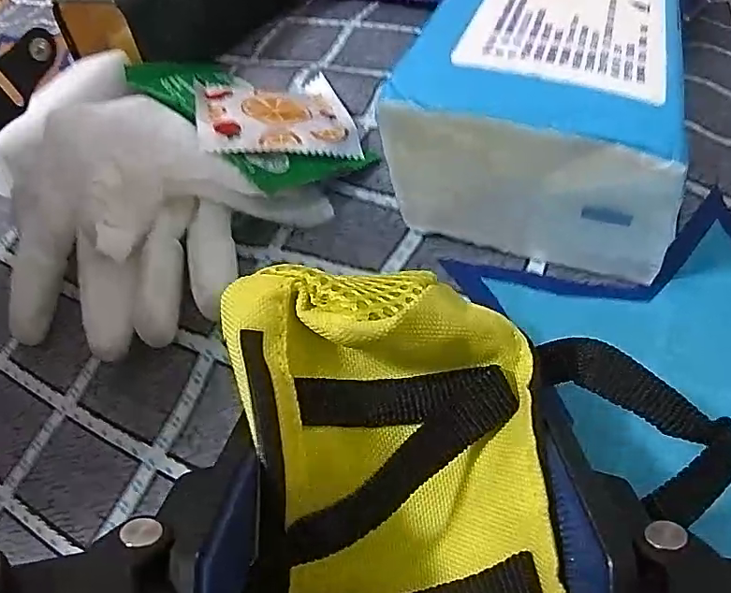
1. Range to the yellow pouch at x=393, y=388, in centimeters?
About 11.6 cm.
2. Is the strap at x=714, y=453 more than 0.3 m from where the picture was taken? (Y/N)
N
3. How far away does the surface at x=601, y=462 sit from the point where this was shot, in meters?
It's roughly 0.138 m from the lens.
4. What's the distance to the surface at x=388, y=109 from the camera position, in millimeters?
About 157 mm from the camera.
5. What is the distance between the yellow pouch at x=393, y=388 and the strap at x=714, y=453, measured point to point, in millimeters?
Roughly 75 mm in a straight line.
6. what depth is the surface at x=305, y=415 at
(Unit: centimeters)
Its depth is about 11.1 cm.
